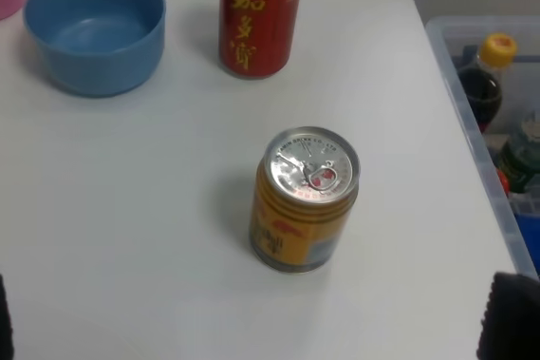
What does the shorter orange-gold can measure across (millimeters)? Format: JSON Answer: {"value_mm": 62}
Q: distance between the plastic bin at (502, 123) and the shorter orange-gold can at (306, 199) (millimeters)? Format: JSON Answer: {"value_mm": 444}
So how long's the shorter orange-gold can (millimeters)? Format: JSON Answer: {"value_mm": 102}
